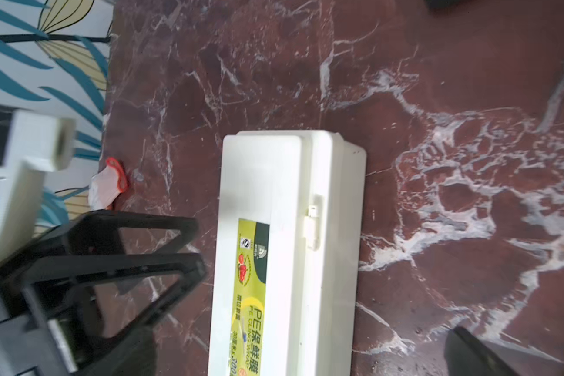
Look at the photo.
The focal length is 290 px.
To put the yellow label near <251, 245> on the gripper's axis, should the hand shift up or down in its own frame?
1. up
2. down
2
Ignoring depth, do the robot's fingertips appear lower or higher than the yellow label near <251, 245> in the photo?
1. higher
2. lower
2
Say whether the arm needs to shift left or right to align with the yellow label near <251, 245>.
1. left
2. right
1
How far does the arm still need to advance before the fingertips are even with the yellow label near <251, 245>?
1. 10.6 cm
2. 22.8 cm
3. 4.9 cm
1
